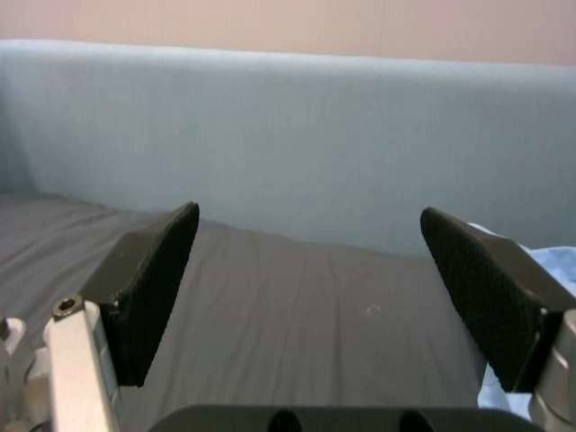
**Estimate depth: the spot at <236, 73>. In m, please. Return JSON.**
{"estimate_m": 0.773}

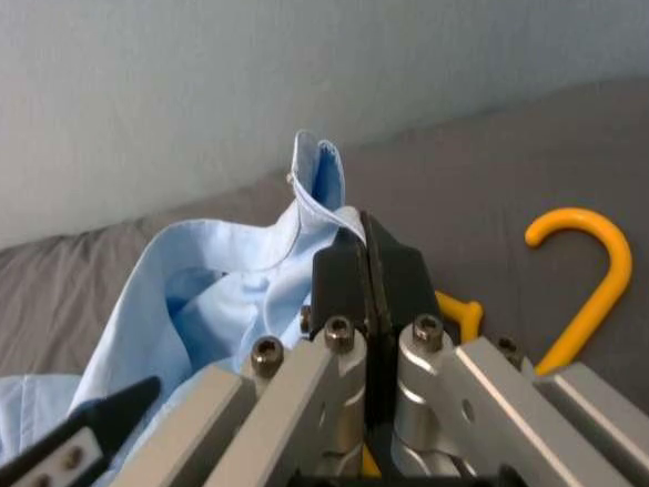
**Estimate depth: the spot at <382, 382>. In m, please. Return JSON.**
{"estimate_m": 0.100}

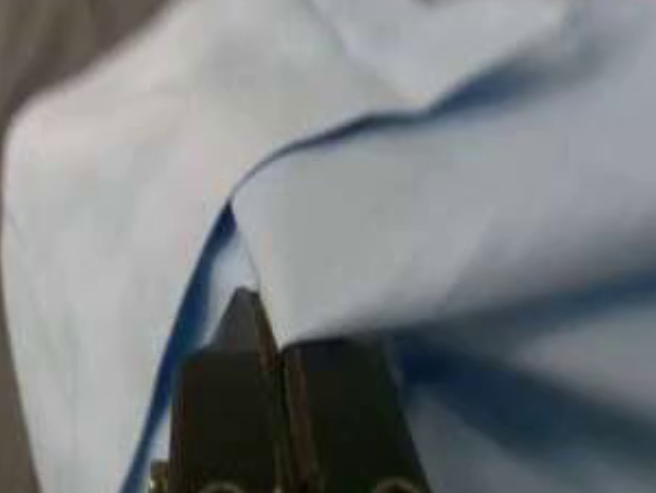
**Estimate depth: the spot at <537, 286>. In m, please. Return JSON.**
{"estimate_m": 0.158}

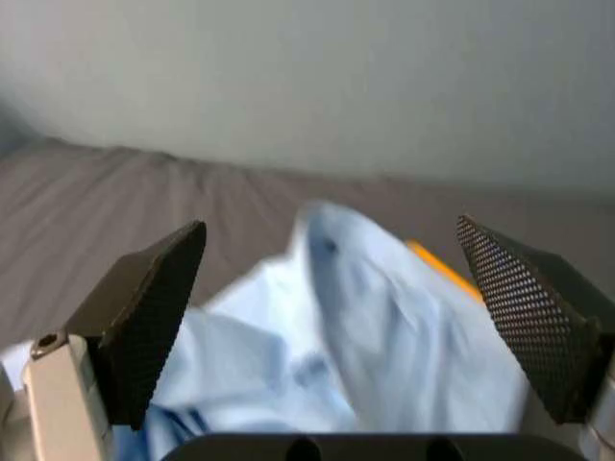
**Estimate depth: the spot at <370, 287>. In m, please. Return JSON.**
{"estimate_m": 0.346}

